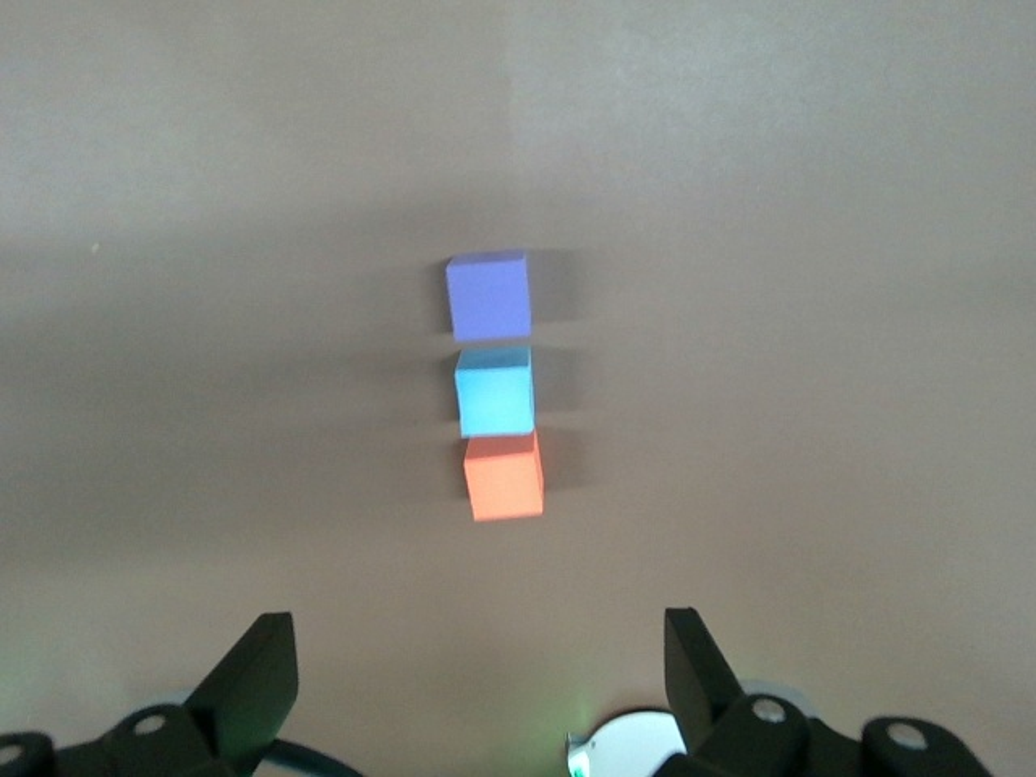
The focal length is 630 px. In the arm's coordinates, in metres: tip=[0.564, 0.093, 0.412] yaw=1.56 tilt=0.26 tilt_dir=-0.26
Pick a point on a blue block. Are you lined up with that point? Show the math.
Blue block: pixel (494, 376)
Where the gripper would land: (534, 291)
Offset right in the picture ≈ -0.030 m
Offset up in the picture ≈ -0.059 m
Picture right, in the arm's axes = (cos(yaw), sin(yaw)) = (cos(1.56), sin(1.56)) = (0.011, 1.000)
Picture up, in the arm's axes = (-sin(yaw), cos(yaw)) = (-1.000, 0.011)
Move = offset right × picture right + offset up × picture up = -0.030 × (0.011, 1.000) + (-0.059) × (-1.000, 0.011) = (0.059, -0.031) m
New position = tip + move = (0.564, 0.093) + (0.059, -0.031) = (0.623, 0.062) m
Distance to move = √(0.059² + (-0.031)²) = 0.067 m
Lined up (within 0.02 m)? 0.067 ≥ 0.02, so no
